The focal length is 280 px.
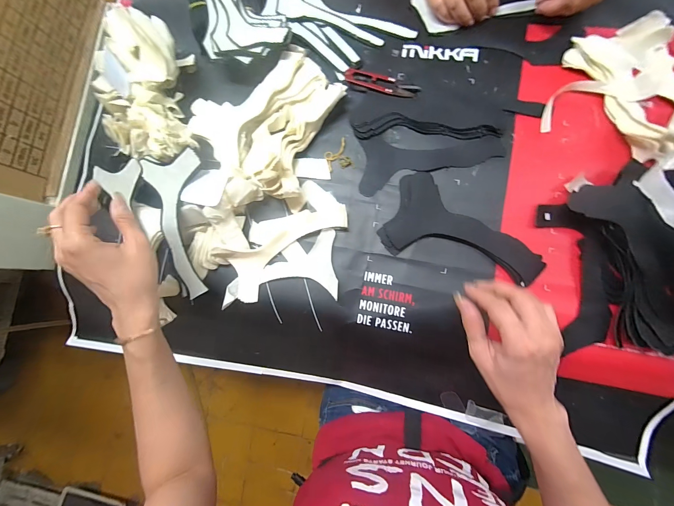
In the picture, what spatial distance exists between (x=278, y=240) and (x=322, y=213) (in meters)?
0.071

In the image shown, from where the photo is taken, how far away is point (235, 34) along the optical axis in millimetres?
371

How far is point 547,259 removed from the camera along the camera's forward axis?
351 millimetres

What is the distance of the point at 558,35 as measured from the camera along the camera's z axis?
37.4 centimetres

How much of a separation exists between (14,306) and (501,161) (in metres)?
1.622

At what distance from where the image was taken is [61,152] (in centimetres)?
44.7

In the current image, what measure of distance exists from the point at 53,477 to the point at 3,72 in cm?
168.0

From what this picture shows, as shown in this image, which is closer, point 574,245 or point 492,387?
point 492,387

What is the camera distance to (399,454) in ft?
1.044

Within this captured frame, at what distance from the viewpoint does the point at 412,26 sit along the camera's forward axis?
1.311 ft

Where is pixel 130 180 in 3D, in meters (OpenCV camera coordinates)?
(-0.270, -0.094, 0.372)

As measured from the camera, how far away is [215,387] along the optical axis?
3.717ft

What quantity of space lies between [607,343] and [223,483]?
129.0cm

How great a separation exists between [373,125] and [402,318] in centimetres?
25.9

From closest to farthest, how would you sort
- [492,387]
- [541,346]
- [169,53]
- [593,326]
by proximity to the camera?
[541,346] < [492,387] < [593,326] < [169,53]

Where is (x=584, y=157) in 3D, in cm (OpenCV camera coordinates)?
(31.1, -12.0, 35.6)

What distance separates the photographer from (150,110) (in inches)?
14.80

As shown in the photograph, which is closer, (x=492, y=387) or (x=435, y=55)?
(x=492, y=387)

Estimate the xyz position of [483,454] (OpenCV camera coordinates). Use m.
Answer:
(0.189, 0.260, 0.368)

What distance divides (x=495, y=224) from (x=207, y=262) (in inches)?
14.95

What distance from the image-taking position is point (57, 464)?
123.0cm

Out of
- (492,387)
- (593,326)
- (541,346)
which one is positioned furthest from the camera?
(593,326)

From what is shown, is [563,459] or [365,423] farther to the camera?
[365,423]
